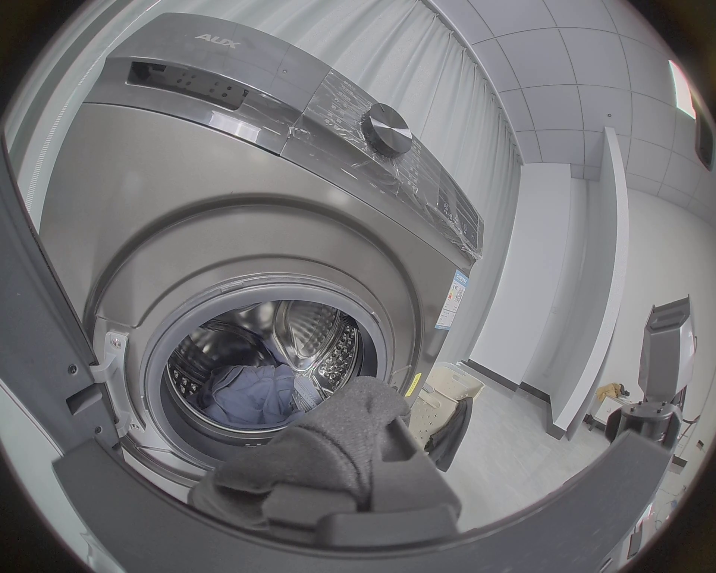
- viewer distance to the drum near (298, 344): 54 cm
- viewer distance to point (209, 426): 21 cm
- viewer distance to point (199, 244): 13 cm
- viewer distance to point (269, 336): 46 cm
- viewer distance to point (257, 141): 12 cm
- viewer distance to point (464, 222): 28 cm
